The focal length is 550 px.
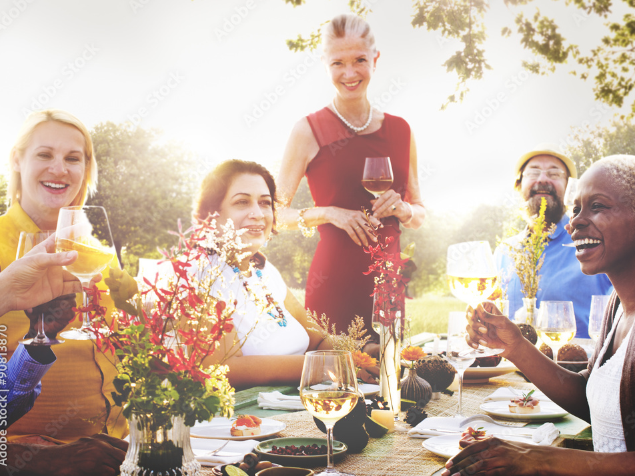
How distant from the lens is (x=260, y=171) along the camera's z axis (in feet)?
9.33

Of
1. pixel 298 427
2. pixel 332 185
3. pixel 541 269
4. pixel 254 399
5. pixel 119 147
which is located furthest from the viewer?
pixel 119 147

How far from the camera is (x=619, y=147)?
1916 centimetres

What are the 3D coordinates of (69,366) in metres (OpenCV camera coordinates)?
(-0.89, 0.46, 2.00)

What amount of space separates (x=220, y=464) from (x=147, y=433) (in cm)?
28

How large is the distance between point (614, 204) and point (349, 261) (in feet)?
6.17

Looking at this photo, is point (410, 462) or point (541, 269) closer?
point (410, 462)

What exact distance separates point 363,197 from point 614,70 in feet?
15.2

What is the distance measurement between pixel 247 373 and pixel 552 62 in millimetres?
4408

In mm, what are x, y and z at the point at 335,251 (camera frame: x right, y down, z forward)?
(106, 75, 3191)

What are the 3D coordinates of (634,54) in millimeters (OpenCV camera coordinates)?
(3547, -2055, 6182)

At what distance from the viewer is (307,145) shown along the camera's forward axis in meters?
3.20

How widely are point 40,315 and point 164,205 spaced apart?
16297 millimetres

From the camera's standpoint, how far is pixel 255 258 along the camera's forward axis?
2.77 metres

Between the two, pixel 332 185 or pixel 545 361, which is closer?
pixel 545 361

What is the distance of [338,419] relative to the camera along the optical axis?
1.23m

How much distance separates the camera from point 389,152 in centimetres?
328

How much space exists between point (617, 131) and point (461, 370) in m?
20.5

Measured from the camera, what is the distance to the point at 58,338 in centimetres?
159

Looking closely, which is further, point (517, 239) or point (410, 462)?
point (517, 239)

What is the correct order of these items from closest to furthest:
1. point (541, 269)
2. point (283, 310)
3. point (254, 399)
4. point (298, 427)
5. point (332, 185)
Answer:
point (298, 427)
point (254, 399)
point (283, 310)
point (332, 185)
point (541, 269)

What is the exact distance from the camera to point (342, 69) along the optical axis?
116 inches

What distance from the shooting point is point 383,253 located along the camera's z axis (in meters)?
1.58
